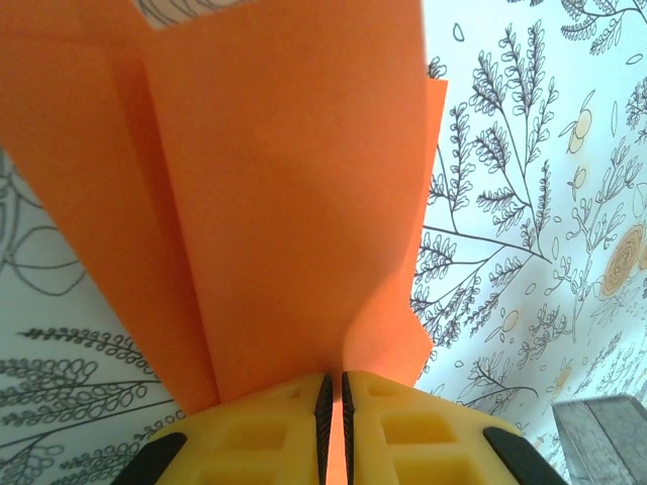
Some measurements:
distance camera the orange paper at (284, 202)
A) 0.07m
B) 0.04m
A) 0.07m
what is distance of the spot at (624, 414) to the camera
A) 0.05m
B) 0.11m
B) 0.11m
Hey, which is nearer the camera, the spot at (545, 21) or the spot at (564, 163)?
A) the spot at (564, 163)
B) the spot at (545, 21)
B) the spot at (545, 21)
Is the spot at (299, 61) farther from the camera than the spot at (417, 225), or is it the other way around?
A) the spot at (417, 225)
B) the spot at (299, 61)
A) the spot at (417, 225)
